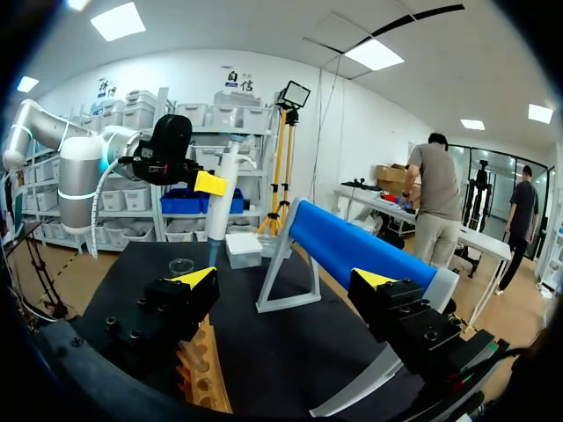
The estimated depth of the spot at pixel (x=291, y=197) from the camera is 8.6 ft.
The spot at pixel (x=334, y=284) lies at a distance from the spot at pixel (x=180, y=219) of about 6.1 ft.
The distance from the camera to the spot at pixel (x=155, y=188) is 4.9 ft.
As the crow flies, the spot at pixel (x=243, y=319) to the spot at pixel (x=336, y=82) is 10.5 ft.
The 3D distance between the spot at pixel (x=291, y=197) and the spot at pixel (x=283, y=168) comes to 1.4 ft.
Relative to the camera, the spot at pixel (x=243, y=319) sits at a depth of 1.1 ft.
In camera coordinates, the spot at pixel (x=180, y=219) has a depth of 6.5 ft.
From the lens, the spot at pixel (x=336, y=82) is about 8.0 ft away.
